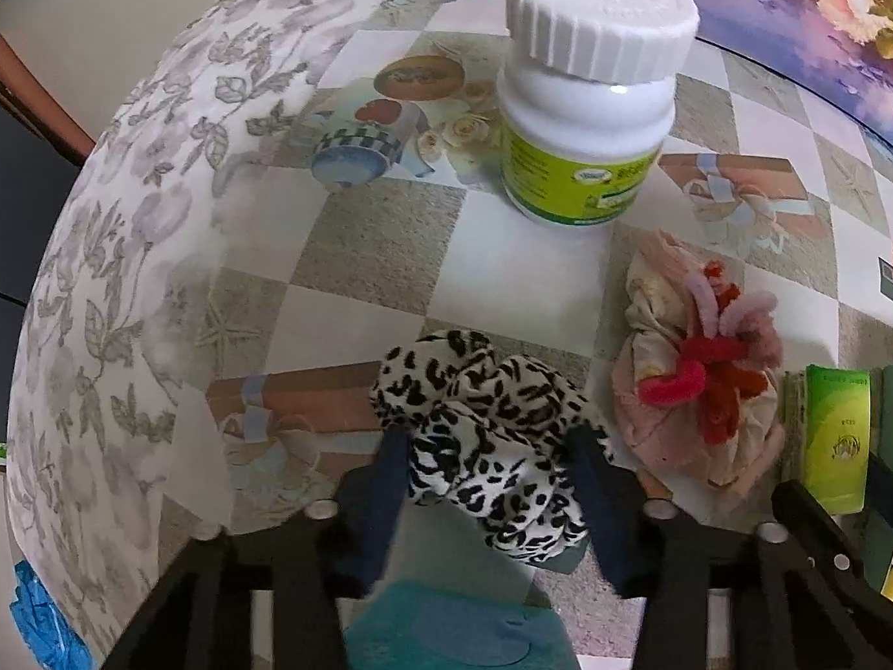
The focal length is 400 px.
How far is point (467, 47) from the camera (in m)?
0.193
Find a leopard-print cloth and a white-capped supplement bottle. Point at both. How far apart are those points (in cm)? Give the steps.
Leopard-print cloth: at (488, 439), depth ≈ 10.7 cm
White-capped supplement bottle: at (585, 83), depth ≈ 8.2 cm
Gap across the image ≈ 9.4 cm
Depth gap = 10.7 - 8.2 = 2.5 cm
Distance = sqrt(gap across the image^2 + depth gap^2) = sqrt(9.4^2 + 2.5^2) = 9.7 cm
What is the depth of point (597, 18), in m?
0.064
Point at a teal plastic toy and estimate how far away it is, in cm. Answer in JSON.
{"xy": [462, 659], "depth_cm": 7.7}
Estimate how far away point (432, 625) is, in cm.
9.5
